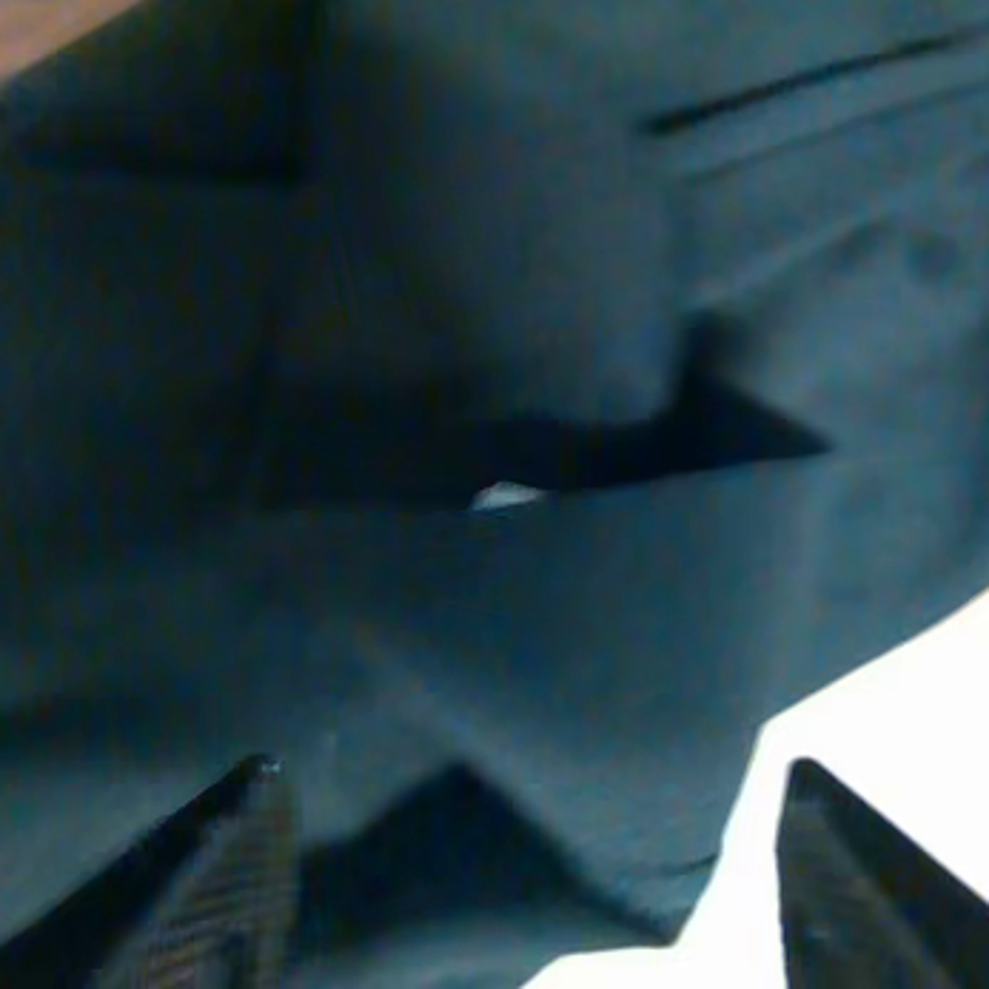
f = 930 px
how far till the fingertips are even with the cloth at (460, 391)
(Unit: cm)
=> 10.5 centimetres.
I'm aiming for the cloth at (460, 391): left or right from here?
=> Left.
